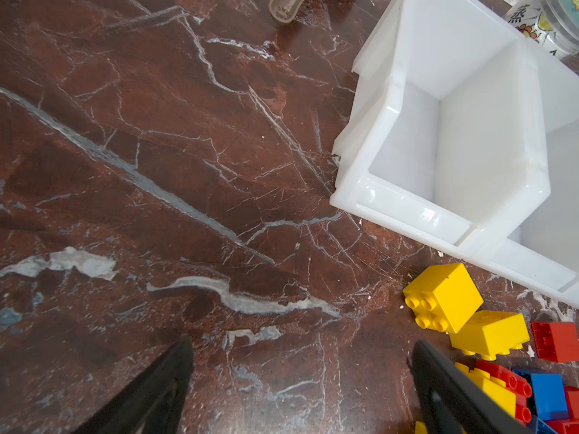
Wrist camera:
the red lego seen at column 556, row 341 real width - 4 cm.
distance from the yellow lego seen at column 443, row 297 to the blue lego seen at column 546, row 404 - 14 cm.
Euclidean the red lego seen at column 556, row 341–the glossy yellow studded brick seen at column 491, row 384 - 12 cm.
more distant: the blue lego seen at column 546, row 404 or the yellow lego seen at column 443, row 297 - The blue lego.
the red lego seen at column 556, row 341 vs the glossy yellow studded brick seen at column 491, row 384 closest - The glossy yellow studded brick.
